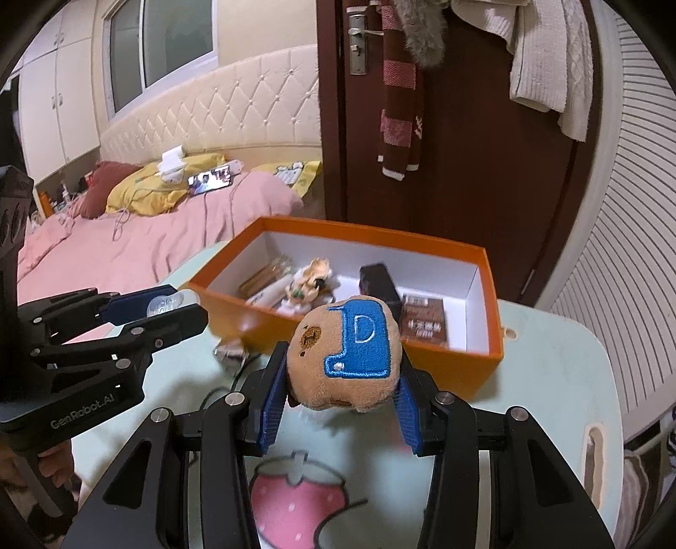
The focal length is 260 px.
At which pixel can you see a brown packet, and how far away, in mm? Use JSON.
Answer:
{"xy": [423, 323], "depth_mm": 206}

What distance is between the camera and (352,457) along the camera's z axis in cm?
14.6

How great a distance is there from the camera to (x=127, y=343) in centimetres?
7.0

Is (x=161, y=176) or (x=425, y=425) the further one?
(x=161, y=176)

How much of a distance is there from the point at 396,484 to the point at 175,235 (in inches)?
25.70

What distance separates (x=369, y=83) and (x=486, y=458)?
773 millimetres

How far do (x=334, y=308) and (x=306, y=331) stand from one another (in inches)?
0.60

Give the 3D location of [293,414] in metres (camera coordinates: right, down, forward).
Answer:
(-0.032, 0.098, 0.173)

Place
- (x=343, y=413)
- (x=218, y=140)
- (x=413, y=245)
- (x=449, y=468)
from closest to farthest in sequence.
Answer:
(x=449, y=468) → (x=343, y=413) → (x=413, y=245) → (x=218, y=140)

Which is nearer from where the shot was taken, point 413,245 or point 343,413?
point 343,413

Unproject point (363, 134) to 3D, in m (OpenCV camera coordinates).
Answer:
(0.077, -0.420, 0.645)

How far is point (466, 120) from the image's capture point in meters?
0.499

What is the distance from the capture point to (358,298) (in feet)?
0.367

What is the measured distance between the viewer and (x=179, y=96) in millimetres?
722

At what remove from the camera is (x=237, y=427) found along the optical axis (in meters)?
0.064

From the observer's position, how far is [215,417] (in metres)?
0.063

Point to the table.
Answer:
(549, 380)

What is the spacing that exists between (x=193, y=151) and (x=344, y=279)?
1036 millimetres

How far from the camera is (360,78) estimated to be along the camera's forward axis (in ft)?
1.762
